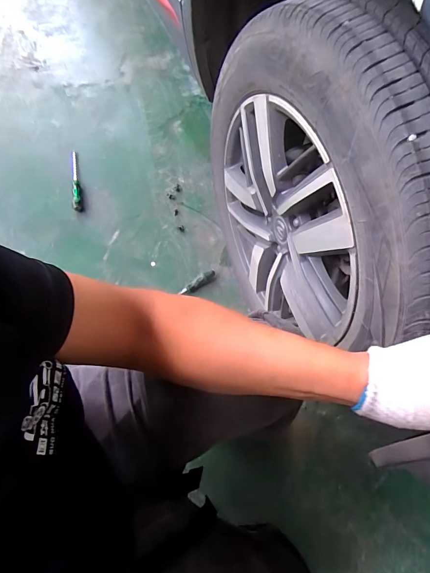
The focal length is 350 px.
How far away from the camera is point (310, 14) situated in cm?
44.7

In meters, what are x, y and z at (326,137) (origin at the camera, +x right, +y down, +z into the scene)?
(0.144, -0.193, 0.456)

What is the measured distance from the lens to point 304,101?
18.80 inches

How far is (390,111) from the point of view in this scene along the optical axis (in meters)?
0.38

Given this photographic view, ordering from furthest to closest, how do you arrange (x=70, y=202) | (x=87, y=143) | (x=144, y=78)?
(x=144, y=78)
(x=87, y=143)
(x=70, y=202)

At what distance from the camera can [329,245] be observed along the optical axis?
20.84 inches

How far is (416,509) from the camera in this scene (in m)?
0.85

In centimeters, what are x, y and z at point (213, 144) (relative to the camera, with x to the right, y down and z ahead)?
(-0.4, -34.7, 85.7)

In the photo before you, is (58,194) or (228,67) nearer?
(228,67)

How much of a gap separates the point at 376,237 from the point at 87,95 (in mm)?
1240

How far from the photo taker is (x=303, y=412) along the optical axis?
90.8 cm

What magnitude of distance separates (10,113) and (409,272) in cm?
143.2

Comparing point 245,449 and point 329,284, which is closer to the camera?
point 329,284

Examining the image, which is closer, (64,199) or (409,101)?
(409,101)

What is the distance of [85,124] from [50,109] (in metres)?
0.14

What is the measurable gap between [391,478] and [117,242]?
97.5 cm

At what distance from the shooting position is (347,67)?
0.40m

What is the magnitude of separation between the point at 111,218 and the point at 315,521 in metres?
1.00

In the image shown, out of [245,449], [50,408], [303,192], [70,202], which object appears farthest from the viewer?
[70,202]

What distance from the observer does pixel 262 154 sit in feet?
2.15

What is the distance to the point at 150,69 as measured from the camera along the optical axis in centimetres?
137.8

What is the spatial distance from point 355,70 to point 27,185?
1091 mm

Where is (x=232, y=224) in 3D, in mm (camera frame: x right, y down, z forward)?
(46, -170, 955)
